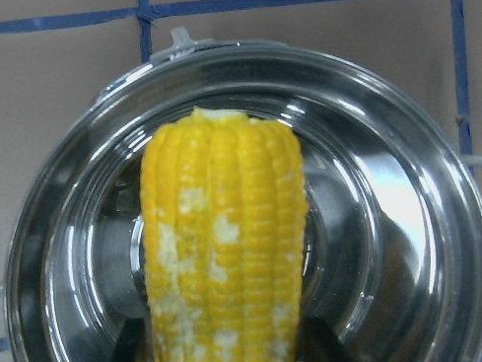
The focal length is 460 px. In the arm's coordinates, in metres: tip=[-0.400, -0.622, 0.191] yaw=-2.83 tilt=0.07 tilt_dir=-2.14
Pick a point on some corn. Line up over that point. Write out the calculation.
Corn: pixel (225, 204)
Where the gripper would land: (222, 343)
Offset right in the image: about -0.001 m
Offset up in the image: about 0.051 m
Image right, in the arm's axes = (cos(yaw), sin(yaw)) = (cos(-2.83), sin(-2.83)) = (-0.952, -0.307)
Image up, in the arm's axes = (-sin(yaw), cos(yaw)) = (0.307, -0.952)
Move = offset right * image right + offset up * image up = -0.001 * (-0.952, -0.307) + 0.051 * (0.307, -0.952) = (0.017, -0.048) m
New position = tip + move = (-0.400, -0.622) + (0.017, -0.048) = (-0.383, -0.670) m
Distance to move = sqrt(0.017^2 + (-0.048)^2) = 0.051 m
Lined up to begin with (within 0.02 m)? 0.051 >= 0.02, so no
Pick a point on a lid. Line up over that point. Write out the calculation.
Lid: pixel (386, 281)
Where the gripper would land: (222, 343)
Offset right in the image: about 0.115 m
Offset up in the image: about -0.014 m, ignoring height (the point only appears above the landing spot because of the viewpoint)
Image right, in the arm's axes = (cos(yaw), sin(yaw)) = (cos(-2.83), sin(-2.83)) = (-0.952, -0.307)
Image up, in the arm's axes = (-sin(yaw), cos(yaw)) = (0.307, -0.952)
Move = offset right * image right + offset up * image up = 0.115 * (-0.952, -0.307) + (-0.014) * (0.307, -0.952) = (-0.114, -0.022) m
New position = tip + move = (-0.400, -0.622) + (-0.114, -0.022) = (-0.514, -0.644) m
Distance to move = sqrt((-0.114)^2 + (-0.022)^2) = 0.116 m
Lined up to begin with (within 0.02 m)? 0.116 >= 0.02, so no
